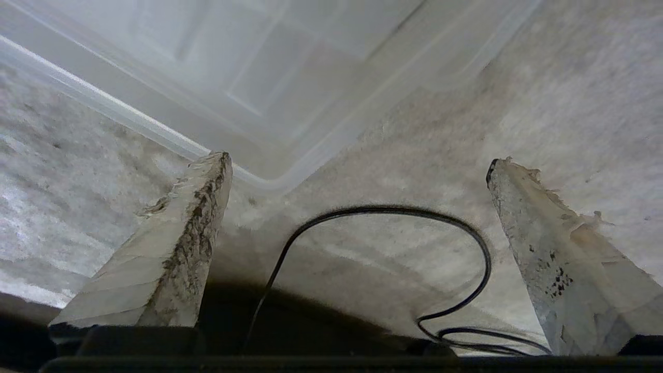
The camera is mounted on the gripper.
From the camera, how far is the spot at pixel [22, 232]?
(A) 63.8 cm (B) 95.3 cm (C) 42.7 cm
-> C
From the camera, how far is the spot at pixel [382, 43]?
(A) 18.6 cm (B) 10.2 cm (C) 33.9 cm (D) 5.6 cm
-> A
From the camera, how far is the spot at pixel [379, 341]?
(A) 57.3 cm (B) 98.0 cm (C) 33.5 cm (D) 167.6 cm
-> A
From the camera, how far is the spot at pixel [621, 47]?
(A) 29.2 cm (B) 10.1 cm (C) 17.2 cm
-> C
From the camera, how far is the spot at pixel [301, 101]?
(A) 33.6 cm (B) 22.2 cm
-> B
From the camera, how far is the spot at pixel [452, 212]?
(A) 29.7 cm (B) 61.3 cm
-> A
